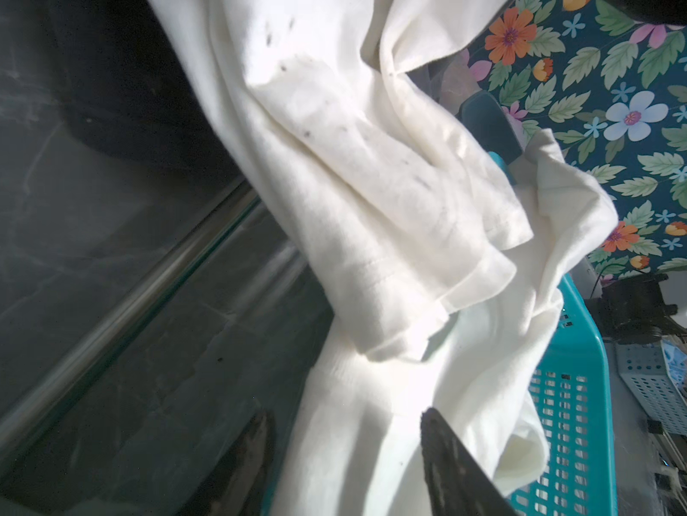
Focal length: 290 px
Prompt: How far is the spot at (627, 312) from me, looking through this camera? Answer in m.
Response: Looks like 0.422 m.

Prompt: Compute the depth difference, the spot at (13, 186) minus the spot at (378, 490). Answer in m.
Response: Roughly 0.038 m farther from the camera.

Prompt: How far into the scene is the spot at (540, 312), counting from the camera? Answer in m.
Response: Roughly 0.180 m.

